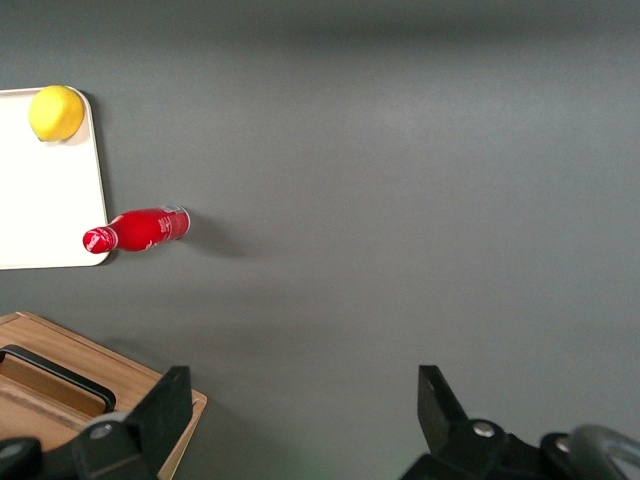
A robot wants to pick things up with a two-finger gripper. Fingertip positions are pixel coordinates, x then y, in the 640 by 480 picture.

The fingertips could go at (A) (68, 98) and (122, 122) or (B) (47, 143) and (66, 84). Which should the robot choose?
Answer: B

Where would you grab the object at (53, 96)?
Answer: [[39, 88], [76, 142]]

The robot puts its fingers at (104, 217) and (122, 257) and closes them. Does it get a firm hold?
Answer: Yes

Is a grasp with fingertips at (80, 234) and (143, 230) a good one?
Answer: Yes

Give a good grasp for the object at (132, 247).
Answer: [[110, 212], [116, 261]]

